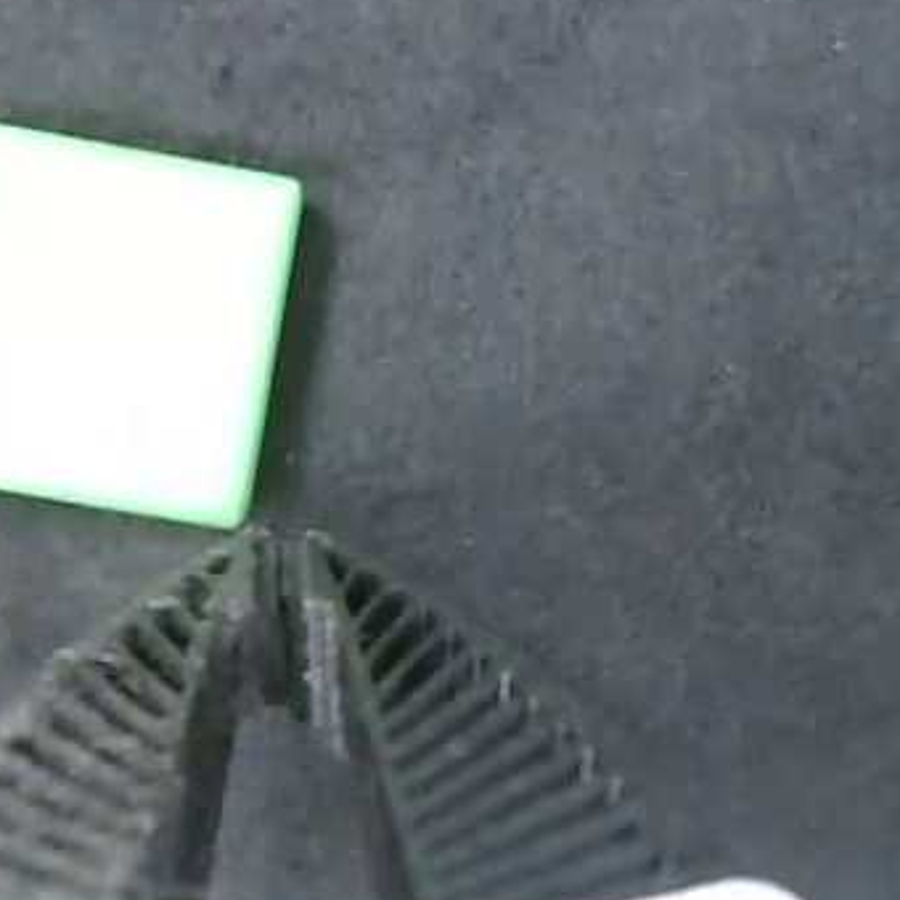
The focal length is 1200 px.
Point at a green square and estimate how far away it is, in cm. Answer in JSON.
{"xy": [96, 321], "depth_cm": 12.0}
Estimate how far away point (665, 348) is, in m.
0.131
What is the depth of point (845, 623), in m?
0.133
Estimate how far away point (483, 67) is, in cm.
12.9
